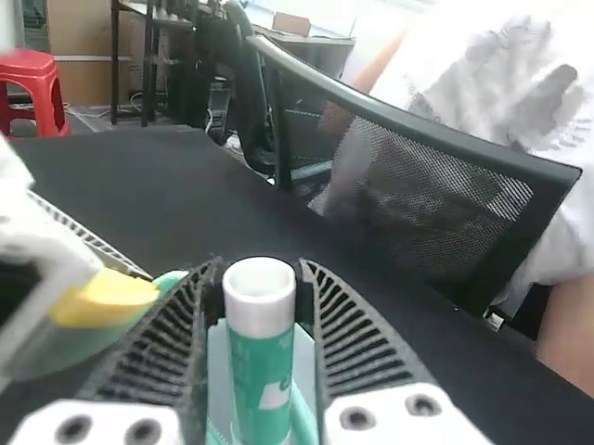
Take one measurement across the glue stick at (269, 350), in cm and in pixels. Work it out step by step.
True span ~ 2.0 cm
Edges: (228, 350), (292, 350)
Span in pixels = 292 - 228 = 64 px
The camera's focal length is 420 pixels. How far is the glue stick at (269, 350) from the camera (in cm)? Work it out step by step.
Depth = focal length * true span / span in pixels = 420 * 2.0 / 64 = 13.1 cm
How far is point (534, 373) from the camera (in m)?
0.422
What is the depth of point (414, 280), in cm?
50.9
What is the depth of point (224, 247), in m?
0.474
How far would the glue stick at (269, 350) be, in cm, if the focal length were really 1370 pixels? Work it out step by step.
Depth = focal length * true span / span in pixels = 1370 * 2.0 / 64 = 42.8 cm
